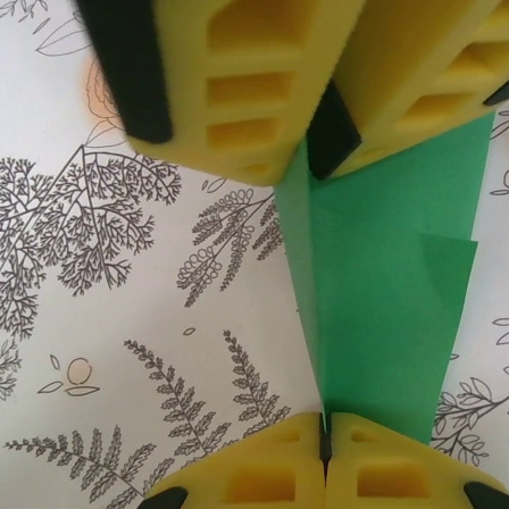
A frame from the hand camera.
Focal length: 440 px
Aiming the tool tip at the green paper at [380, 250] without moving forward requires 1 cm right and 3 cm up.
